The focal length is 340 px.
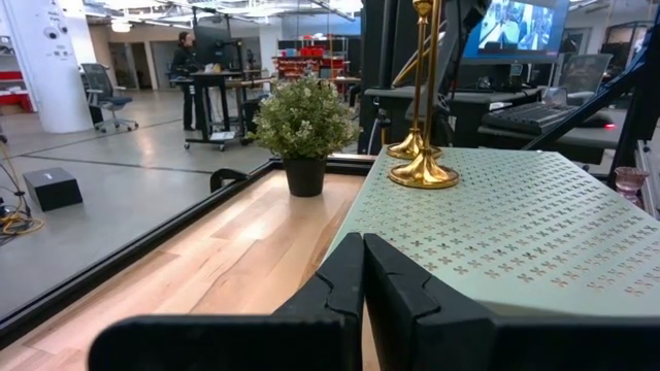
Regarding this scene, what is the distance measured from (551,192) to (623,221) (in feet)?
0.186

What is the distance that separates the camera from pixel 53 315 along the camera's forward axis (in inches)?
13.76

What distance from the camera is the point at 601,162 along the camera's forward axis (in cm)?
71.5

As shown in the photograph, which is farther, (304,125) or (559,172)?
(304,125)

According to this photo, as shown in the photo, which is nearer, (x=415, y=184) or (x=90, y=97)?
(x=415, y=184)

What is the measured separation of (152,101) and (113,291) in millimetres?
5344

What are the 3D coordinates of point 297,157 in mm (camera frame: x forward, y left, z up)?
(594, 62, 56)

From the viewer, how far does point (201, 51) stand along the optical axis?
3445 mm

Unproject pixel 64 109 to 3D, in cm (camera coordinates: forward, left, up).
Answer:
(382.1, 310.4, 91.3)

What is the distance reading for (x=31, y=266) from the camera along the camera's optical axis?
177.9 cm

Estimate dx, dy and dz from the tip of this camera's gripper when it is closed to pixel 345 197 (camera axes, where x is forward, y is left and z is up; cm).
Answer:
(48.8, -1.3, 0.3)

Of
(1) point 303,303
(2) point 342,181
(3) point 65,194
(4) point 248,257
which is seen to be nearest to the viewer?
(1) point 303,303

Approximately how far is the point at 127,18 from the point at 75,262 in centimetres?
387.5

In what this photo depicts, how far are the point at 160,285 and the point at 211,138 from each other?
3.370 metres

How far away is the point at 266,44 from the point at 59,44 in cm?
226.1

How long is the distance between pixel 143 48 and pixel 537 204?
5488mm

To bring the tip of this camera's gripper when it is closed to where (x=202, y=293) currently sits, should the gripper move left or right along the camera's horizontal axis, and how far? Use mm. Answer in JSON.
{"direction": "left", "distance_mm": 157}

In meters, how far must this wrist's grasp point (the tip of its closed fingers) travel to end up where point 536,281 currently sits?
0.131

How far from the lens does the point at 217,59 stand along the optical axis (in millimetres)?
3569

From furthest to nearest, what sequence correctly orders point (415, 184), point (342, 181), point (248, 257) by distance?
1. point (342, 181)
2. point (248, 257)
3. point (415, 184)

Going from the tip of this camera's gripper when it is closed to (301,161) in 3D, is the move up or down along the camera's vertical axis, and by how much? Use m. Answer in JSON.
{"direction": "up", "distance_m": 0.068}

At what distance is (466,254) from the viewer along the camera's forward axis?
0.686 feet

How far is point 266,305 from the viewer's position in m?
0.359

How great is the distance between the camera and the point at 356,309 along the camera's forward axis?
61 mm

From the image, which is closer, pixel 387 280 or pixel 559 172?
pixel 387 280

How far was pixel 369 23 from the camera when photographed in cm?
125.1

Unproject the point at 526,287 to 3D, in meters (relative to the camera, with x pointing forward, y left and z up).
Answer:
(0.180, -0.105, -0.054)
